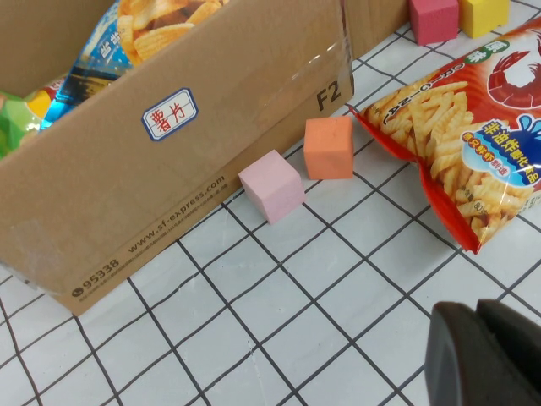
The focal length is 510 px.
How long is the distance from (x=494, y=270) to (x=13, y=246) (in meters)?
0.308

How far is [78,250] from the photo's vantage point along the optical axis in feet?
1.162

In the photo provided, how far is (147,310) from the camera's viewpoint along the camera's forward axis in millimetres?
387

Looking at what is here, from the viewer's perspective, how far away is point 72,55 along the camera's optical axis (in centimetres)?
47.1

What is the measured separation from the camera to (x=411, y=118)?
14.46 inches

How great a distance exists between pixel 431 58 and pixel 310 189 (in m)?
0.175

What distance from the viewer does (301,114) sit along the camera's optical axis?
0.427m

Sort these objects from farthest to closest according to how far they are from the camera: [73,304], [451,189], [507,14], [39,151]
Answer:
1. [507,14]
2. [73,304]
3. [451,189]
4. [39,151]

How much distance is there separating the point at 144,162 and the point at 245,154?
9.1 centimetres

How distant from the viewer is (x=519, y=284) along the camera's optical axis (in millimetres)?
331

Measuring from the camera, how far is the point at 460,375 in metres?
0.084

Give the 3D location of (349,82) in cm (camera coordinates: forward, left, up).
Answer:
(44.8, -7.2, 11.1)

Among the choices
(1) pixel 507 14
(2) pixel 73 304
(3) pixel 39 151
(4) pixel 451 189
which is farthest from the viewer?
(1) pixel 507 14

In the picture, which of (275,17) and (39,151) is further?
(275,17)

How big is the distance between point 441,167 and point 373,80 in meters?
0.159

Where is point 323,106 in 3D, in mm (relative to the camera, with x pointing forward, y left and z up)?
(441, -49, 89)

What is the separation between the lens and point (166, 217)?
15.49 inches

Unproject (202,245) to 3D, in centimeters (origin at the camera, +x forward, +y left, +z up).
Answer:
(41.0, 5.2, -2.9)

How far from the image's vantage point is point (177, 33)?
0.369 meters

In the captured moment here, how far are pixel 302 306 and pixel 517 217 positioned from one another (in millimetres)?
162

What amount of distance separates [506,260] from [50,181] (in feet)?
0.969

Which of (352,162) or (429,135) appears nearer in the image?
(429,135)
